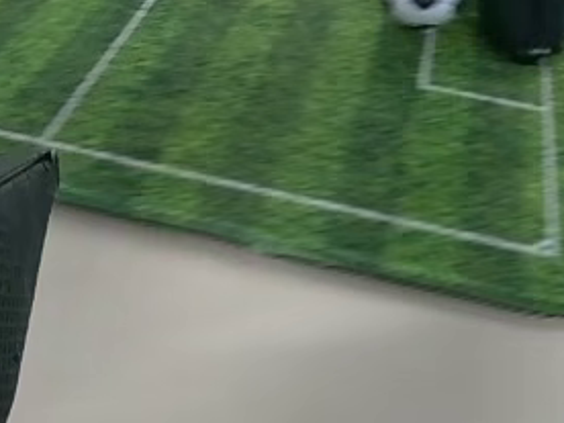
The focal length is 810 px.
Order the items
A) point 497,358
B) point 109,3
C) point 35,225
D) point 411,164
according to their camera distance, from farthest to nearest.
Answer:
point 109,3
point 411,164
point 497,358
point 35,225

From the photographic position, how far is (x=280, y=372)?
0.137 m

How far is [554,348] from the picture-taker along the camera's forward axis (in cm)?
14.3

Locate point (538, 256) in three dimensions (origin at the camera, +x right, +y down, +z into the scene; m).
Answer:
(0.049, 0.008, 0.156)

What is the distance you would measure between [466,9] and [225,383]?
138 mm

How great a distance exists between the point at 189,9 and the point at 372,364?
11.8cm

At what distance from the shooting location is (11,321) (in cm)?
8.8

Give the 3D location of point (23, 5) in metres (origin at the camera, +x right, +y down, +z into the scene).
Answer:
(-0.069, -0.055, 0.212)

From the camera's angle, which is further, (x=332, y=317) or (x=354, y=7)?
(x=354, y=7)

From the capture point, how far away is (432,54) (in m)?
0.206

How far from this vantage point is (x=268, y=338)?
0.464 feet

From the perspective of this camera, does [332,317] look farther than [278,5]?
No

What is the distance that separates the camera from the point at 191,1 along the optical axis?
21.9 cm

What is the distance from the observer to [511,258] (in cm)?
15.5

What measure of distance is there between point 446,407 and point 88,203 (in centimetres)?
7.7

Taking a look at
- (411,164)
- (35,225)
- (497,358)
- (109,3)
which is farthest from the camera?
(109,3)

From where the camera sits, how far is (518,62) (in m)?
0.206

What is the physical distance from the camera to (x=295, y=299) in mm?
147

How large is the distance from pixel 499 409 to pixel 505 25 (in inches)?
4.26

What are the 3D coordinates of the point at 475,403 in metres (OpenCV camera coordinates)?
(0.031, 0.031, 0.135)

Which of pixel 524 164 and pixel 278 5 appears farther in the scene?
pixel 278 5

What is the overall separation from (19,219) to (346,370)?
0.067 metres

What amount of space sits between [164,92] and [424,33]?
0.240 feet
